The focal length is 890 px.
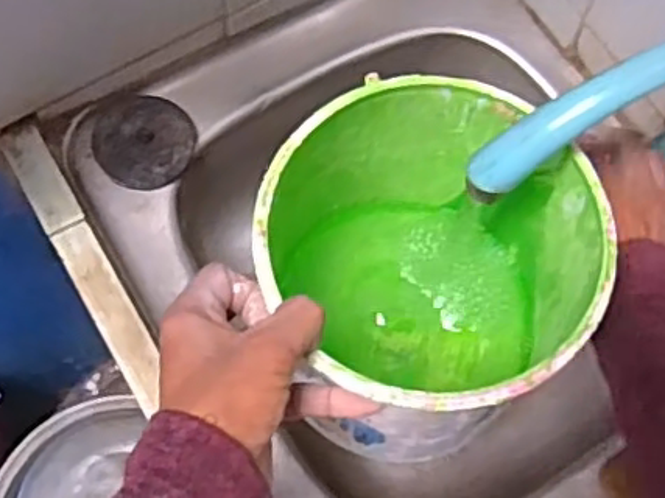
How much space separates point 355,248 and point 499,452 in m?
0.250

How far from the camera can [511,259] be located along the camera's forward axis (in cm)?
59.7

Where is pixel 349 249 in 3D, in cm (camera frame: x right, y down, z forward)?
(1.2, 0.1, 61.9)

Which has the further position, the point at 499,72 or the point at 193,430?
the point at 499,72

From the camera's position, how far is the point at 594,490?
2.086 ft

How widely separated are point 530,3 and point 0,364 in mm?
741

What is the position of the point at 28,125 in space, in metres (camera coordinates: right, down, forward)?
(-0.233, -0.095, 0.679)

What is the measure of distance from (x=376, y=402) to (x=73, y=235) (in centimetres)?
32.5

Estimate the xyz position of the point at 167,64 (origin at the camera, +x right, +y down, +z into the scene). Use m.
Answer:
(-0.135, -0.151, 0.724)

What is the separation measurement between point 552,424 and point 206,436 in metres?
0.465

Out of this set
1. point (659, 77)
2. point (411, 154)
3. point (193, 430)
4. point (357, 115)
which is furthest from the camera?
point (411, 154)

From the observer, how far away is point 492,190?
43.9cm

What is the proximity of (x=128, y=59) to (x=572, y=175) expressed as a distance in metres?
0.359

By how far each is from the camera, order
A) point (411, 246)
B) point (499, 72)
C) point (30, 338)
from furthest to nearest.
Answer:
point (30, 338), point (499, 72), point (411, 246)

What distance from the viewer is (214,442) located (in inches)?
13.84

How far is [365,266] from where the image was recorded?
0.615 meters

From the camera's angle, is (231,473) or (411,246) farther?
(411,246)

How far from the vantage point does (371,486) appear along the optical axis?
755 mm

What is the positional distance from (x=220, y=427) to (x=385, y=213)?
28.6 cm

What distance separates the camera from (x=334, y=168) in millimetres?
530

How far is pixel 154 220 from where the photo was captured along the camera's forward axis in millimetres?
688

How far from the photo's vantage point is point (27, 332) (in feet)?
3.600
